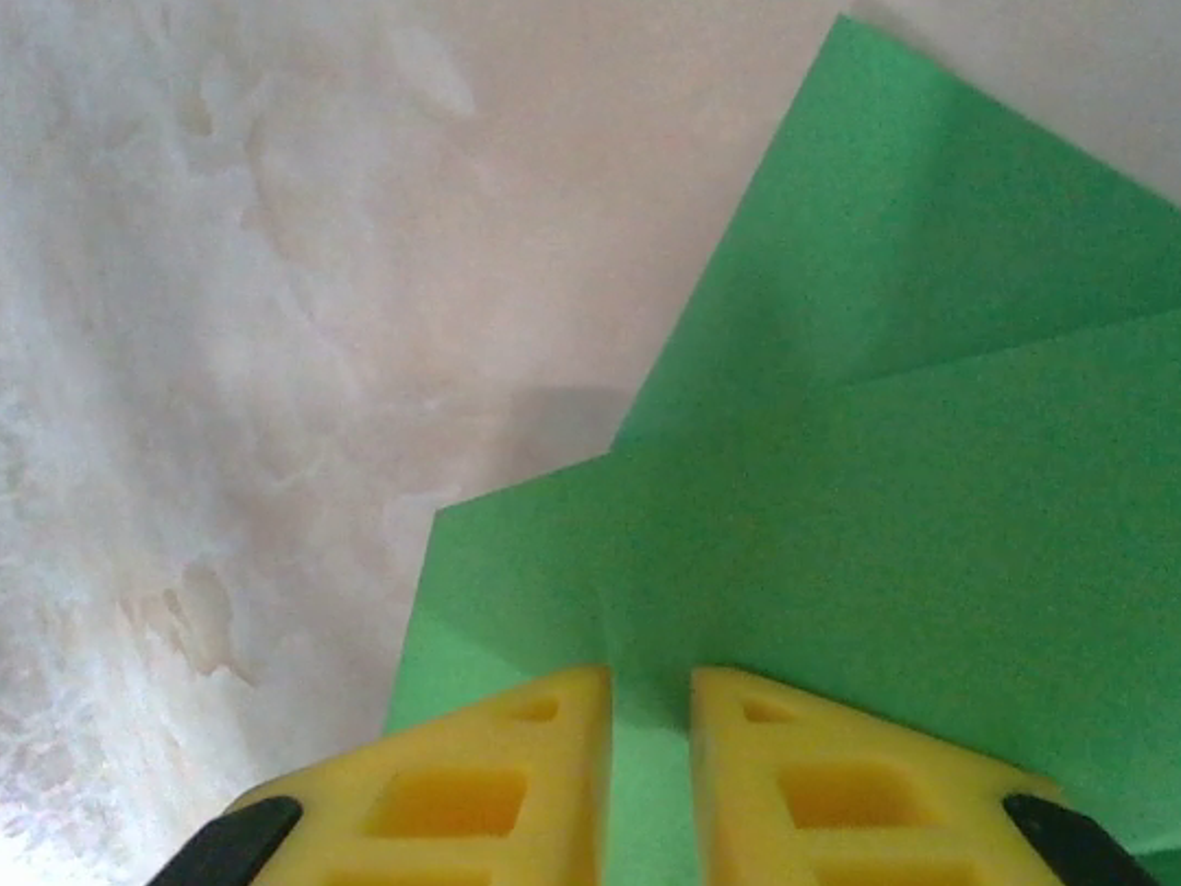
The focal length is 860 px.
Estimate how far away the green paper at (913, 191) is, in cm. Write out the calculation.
Actual span ≈ 2.7 cm
Edges: (874, 32), (955, 357)
Apparent span = sqrt((955 - 874)^2 + (357 - 32)^2) = 335 px
Depth = focal length * actual span / apparent span = 860 * 2.7 / 335 = 6.9 cm
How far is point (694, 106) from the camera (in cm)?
8.1
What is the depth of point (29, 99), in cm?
20.3
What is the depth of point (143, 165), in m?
0.167
